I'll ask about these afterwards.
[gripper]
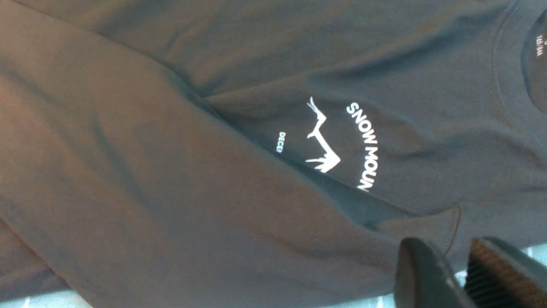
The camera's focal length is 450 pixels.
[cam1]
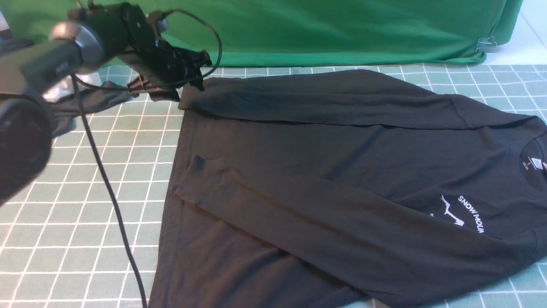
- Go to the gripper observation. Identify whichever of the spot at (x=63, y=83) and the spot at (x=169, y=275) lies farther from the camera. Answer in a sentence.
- I think the spot at (x=63, y=83).
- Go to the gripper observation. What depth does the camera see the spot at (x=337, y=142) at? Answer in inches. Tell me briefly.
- Roughly 12.9 inches from the viewpoint.
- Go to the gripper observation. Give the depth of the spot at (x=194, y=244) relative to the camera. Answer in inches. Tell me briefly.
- 12.3 inches from the camera.
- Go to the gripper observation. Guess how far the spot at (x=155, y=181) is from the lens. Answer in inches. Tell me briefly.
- About 12.9 inches from the camera.
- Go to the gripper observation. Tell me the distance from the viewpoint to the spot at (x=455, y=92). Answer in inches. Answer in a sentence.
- It's about 12.9 inches away.
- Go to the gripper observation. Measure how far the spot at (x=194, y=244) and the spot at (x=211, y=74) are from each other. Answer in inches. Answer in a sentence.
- It comes to 5.2 inches.
